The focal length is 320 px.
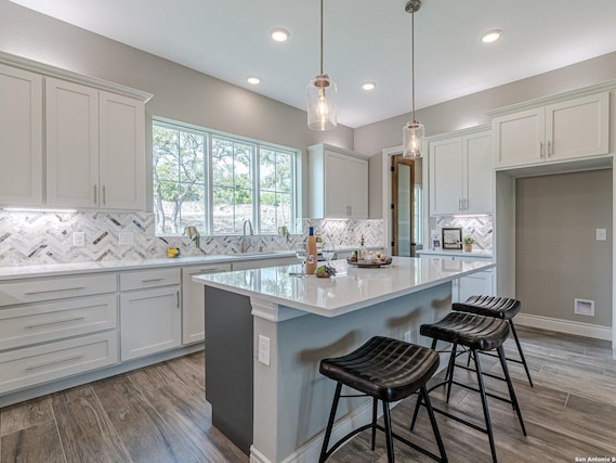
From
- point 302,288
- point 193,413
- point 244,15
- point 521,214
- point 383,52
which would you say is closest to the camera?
point 302,288

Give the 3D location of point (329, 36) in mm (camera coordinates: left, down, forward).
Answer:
(-215, -1878, 3086)

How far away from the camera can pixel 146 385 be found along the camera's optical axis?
104 inches

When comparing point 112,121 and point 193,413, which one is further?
point 112,121

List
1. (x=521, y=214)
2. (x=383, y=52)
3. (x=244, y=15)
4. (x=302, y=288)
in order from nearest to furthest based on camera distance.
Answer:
(x=302, y=288), (x=244, y=15), (x=383, y=52), (x=521, y=214)

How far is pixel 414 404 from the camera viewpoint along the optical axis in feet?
7.37

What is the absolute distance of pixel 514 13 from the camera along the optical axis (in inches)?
105

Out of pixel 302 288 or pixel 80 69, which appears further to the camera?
pixel 80 69

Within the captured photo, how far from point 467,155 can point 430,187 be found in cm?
62

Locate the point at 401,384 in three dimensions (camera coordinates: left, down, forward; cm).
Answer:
(-37, 60, 125)

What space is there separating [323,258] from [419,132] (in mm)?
1391

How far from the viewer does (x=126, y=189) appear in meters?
3.07

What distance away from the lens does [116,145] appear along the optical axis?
3006mm

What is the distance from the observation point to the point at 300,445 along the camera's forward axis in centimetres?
163

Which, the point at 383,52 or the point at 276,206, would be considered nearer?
the point at 383,52

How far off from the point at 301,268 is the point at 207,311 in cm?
71

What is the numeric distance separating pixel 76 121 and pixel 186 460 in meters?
2.71

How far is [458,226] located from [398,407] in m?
3.01

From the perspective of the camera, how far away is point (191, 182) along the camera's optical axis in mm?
3887

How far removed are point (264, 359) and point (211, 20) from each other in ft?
9.46

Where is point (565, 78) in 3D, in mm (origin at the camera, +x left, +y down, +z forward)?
(-2937, -1736, 3523)

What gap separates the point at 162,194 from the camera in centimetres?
365

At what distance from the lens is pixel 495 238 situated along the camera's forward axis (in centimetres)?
365
